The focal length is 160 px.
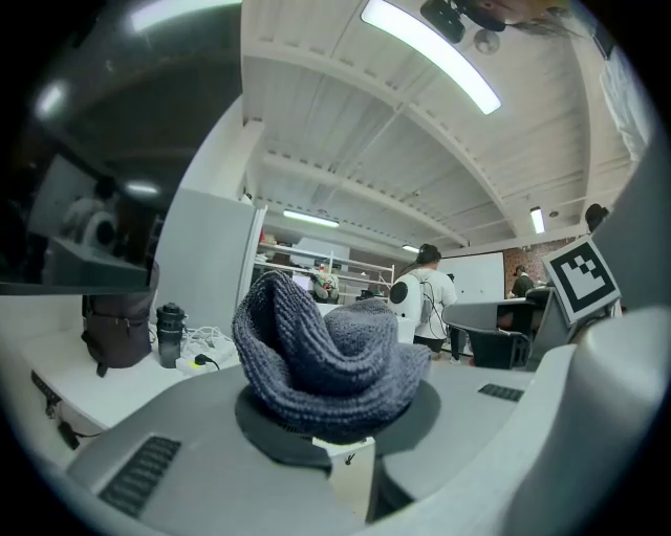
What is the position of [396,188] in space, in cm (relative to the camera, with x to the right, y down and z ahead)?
(112.9, -137.0, 254.6)

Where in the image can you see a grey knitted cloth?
[327,359]

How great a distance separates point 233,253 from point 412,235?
470.0 centimetres

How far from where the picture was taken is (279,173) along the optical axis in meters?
2.48

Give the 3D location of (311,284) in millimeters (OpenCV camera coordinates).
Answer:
(-289, 252, 2089)

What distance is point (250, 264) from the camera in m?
0.80

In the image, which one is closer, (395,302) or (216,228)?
(216,228)

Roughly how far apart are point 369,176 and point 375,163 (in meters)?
0.31

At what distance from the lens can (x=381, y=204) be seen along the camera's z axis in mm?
2826

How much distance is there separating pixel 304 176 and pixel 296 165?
0.21 meters

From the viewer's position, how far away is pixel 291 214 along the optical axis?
304.9cm

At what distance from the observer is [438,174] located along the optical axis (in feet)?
6.41

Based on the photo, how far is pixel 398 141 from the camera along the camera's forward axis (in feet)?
5.23

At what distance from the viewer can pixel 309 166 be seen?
7.348ft

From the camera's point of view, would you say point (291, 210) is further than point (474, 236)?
No

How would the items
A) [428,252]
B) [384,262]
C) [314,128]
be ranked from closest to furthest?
[428,252], [314,128], [384,262]

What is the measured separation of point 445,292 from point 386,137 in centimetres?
187.2

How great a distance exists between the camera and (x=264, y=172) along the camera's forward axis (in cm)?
244.8
